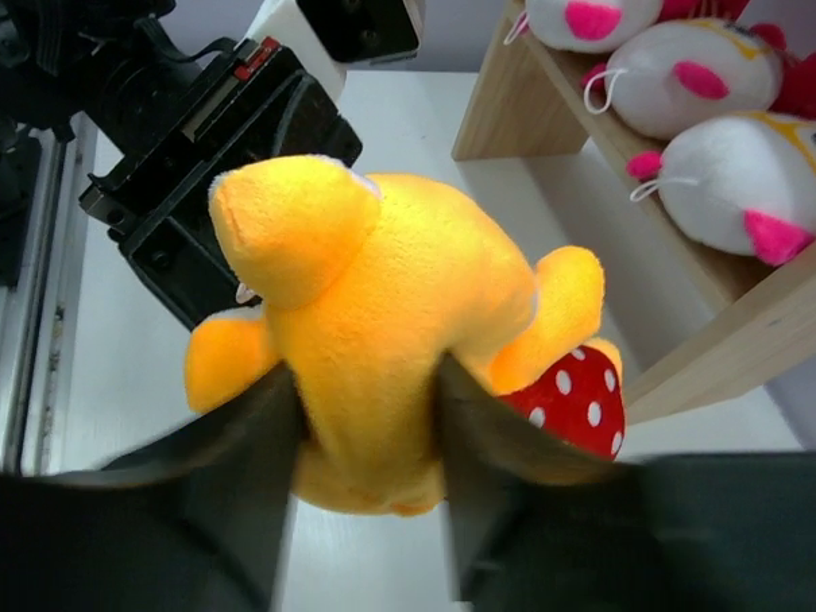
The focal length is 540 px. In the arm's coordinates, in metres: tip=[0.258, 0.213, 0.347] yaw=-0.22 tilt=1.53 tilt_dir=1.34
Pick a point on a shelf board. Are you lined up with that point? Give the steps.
Shelf board: pixel (722, 275)
Spot straight below the gripper: (368, 361)
Offset right in the image: about 0.252 m
Offset up in the image: about 0.147 m
Image right, in the arm's axes = (cos(yaw), sin(yaw)) = (cos(-0.22), sin(-0.22)) = (0.976, -0.218)
Image up, in the arm's axes = (-sin(yaw), cos(yaw)) = (0.218, 0.976)
Move = offset right * image right + offset up * image up = 0.252 * (0.976, -0.218) + 0.147 * (0.218, 0.976) = (0.278, 0.089) m
Goal = tip + move = (0.258, 0.213) + (0.278, 0.089) = (0.536, 0.302) m
Length of the move = sqrt(0.278^2 + 0.089^2) = 0.292 m
Lined up (within 0.02 m)? 0.292 >= 0.02, so no
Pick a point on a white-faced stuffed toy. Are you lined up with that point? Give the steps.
White-faced stuffed toy: pixel (733, 179)
Spot straight below the gripper: (368, 361)
Offset right in the image: about 0.219 m
Offset up in the image: about 0.165 m
Image right, in the arm's axes = (cos(yaw), sin(yaw)) = (cos(-0.22), sin(-0.22)) = (0.976, -0.218)
Image up, in the arm's axes = (-sin(yaw), cos(yaw)) = (0.218, 0.976)
Move = offset right * image right + offset up * image up = 0.219 * (0.976, -0.218) + 0.165 * (0.218, 0.976) = (0.250, 0.113) m
Goal = tip + move = (0.258, 0.213) + (0.250, 0.113) = (0.508, 0.326) m
Length of the move = sqrt(0.250^2 + 0.113^2) = 0.274 m
Lined up (within 0.02 m)? 0.274 >= 0.02, so no
